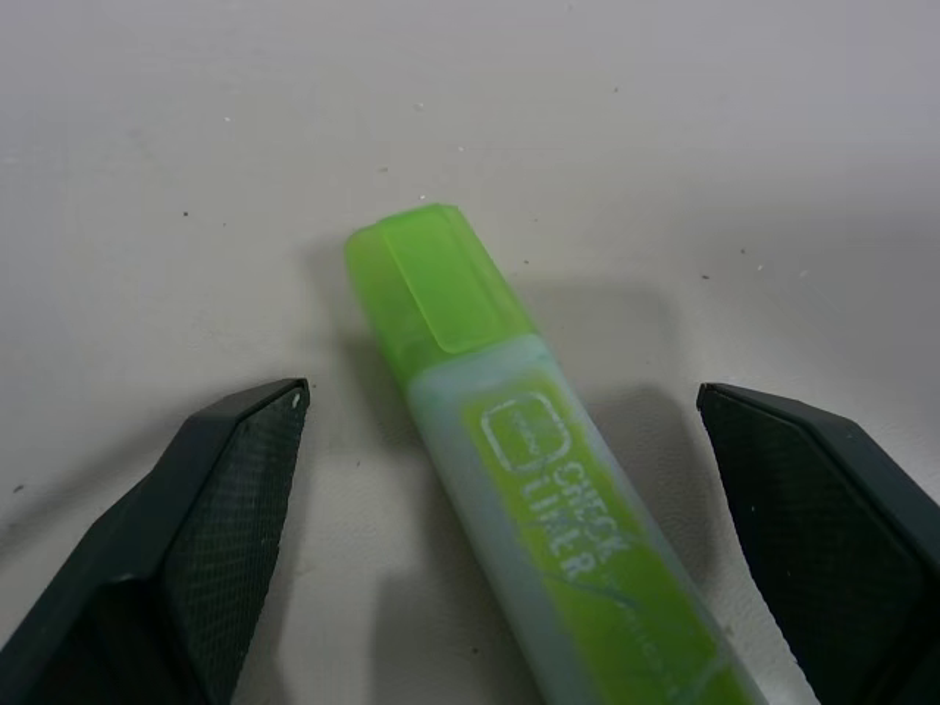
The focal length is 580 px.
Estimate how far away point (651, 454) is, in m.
0.102
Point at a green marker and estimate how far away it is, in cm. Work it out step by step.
Position in the image: (522, 516)
Edges: (464, 527), (603, 442)
Apparent span = sqrt((603 - 464)**2 + (527 - 442)**2) = 163 px
Real span ~ 2.3 cm
Distance = focal length * real span / apparent span = 580 * 2.3 / 163 = 8.2 cm
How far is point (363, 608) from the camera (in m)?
0.088
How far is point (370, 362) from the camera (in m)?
0.108
